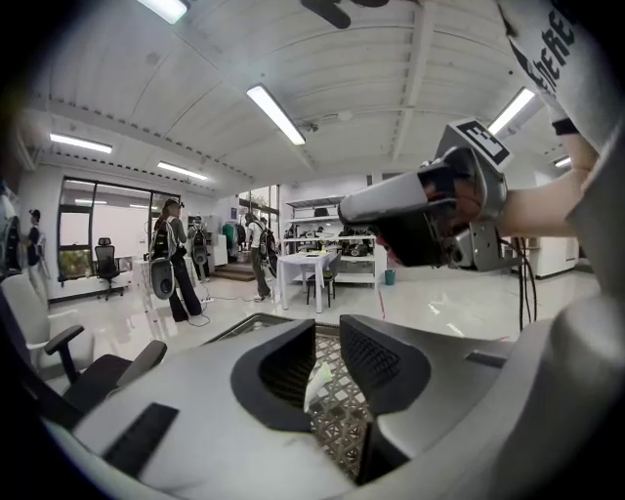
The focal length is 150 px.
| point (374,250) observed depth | 2.67 meters. |
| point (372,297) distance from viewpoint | 2.15 meters. |
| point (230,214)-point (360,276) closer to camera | Point (360,276). |
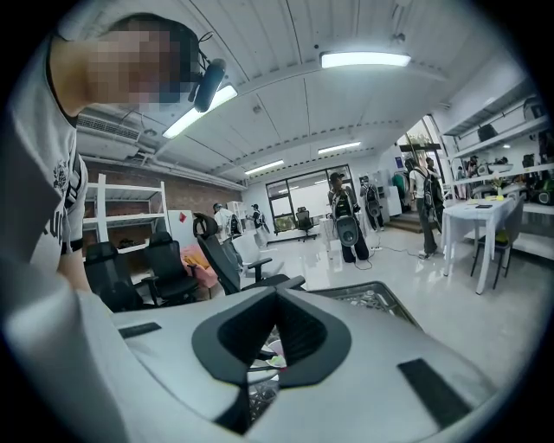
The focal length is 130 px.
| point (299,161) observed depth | 3.77 meters. |
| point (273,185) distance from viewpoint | 4.00 meters. |
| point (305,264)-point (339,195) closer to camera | Point (339,195). |
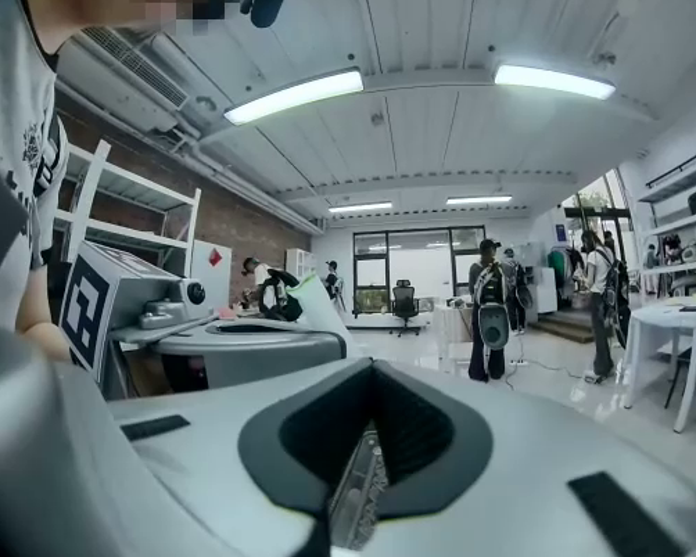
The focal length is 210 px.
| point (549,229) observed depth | 3.12 meters. |
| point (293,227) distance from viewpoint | 4.12 meters. |
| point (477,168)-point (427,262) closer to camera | Point (477,168). |
